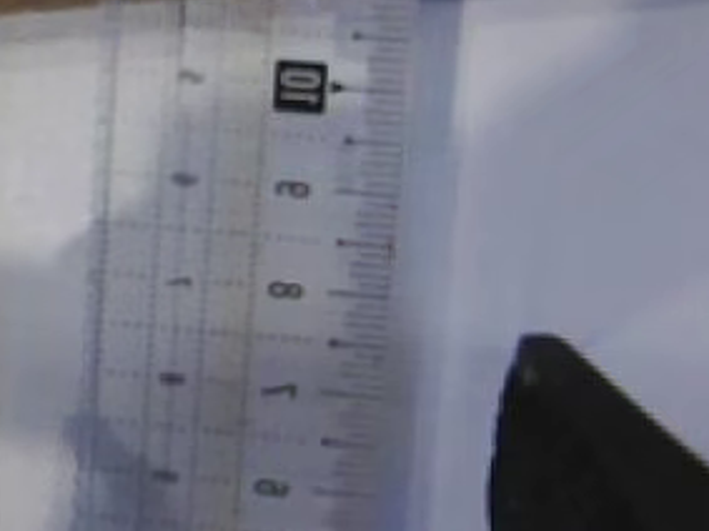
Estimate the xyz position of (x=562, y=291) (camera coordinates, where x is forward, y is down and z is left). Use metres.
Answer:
(0.137, 0.003, -0.022)

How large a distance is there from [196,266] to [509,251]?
0.114 feet

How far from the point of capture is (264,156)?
122 mm

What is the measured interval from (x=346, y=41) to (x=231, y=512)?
0.048 meters

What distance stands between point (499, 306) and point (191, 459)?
1.47 inches

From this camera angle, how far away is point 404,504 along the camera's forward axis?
0.467 feet

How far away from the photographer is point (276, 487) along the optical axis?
0.125 m

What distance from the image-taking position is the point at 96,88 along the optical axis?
132 millimetres

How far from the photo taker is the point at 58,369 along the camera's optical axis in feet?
0.458

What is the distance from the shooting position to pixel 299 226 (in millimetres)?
122

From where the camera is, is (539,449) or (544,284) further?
(544,284)

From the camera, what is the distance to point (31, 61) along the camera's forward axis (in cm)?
13.2

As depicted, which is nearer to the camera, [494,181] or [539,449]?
[539,449]

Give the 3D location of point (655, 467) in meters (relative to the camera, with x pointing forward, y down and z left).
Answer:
(0.097, 0.015, -0.022)

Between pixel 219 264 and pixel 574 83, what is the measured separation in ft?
0.139

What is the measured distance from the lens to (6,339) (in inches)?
5.47

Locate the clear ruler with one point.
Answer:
(266, 194)

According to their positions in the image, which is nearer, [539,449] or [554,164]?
[539,449]
